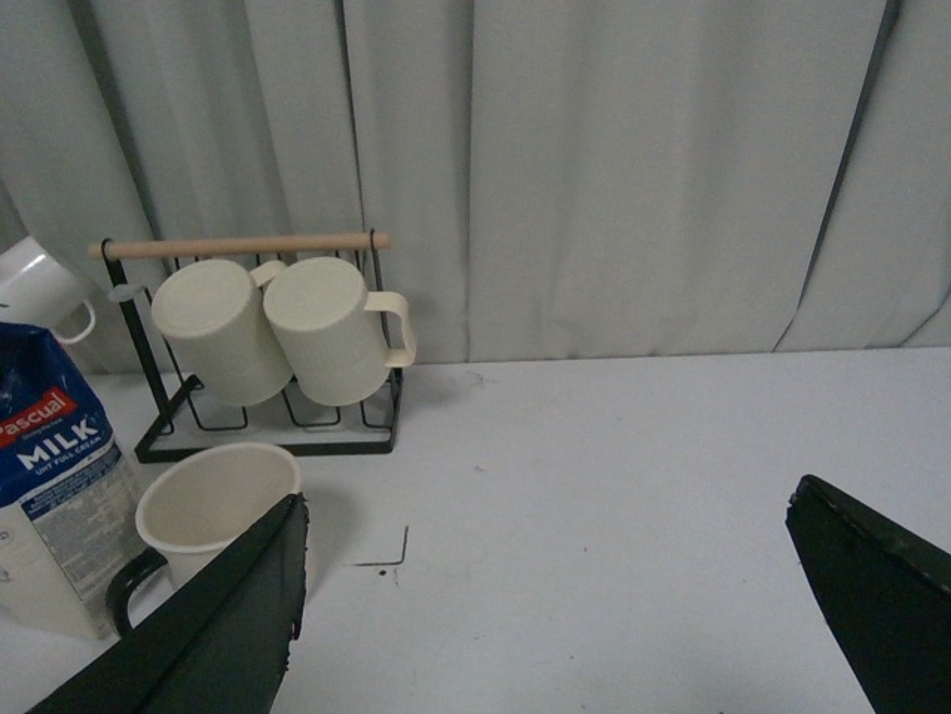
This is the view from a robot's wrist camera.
How much more forward travel do the fingers need to be level with the milk near [52, 476] in millimetres? Format: JSON
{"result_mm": 172}
Is the milk near [52, 476] right of the gripper or left of it? Format: JSON
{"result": "left"}
In a straight line, how far is the cup near [210, 507] from the fingertips in millimetres? Format: JSON
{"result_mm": 362}
